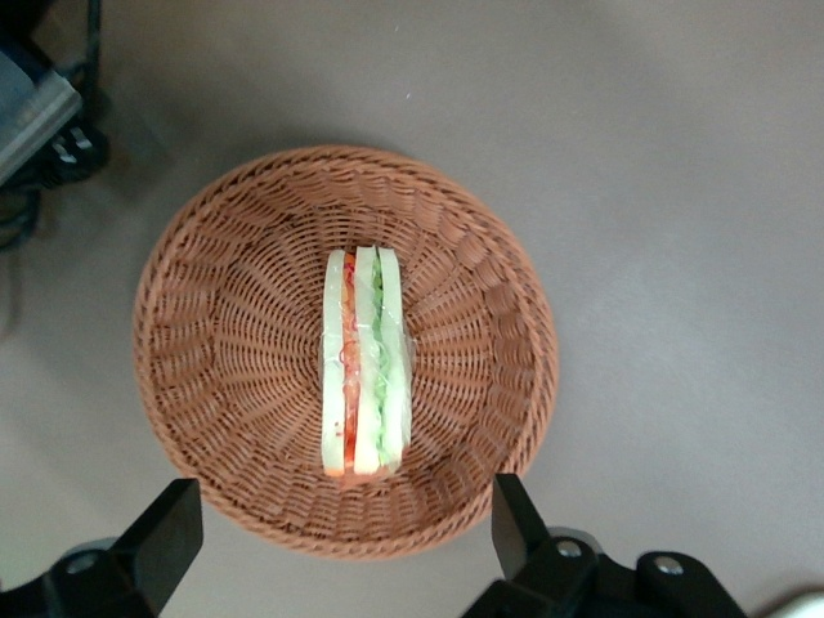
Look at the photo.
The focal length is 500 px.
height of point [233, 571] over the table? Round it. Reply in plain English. Relative to the table, the height of point [233, 571] is 0 in.
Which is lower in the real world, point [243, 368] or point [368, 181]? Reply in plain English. The one that's lower is point [243, 368].
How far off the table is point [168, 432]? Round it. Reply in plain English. Point [168, 432] is 2 in above the table.
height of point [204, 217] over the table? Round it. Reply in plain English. Point [204, 217] is 2 in above the table.
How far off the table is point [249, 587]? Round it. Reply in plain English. Relative to the table, the height of point [249, 587] is 0 in.
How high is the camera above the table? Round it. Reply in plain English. The lens's height over the table is 14 in.
